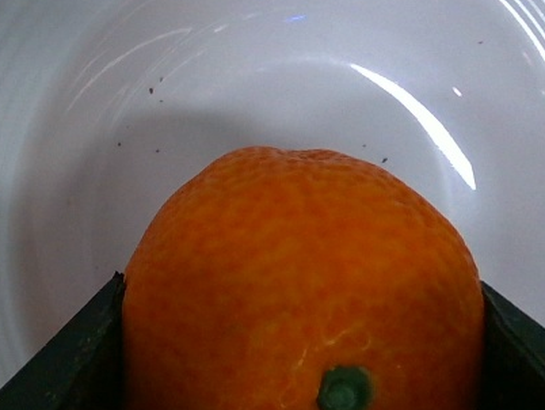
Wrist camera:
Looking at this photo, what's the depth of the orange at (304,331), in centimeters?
7.6 cm
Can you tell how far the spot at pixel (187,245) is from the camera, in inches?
3.3 in
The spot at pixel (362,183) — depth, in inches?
3.5 in
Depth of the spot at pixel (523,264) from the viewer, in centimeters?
17.0 cm
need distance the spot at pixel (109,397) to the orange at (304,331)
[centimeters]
3.2 cm
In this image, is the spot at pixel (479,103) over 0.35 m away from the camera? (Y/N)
N
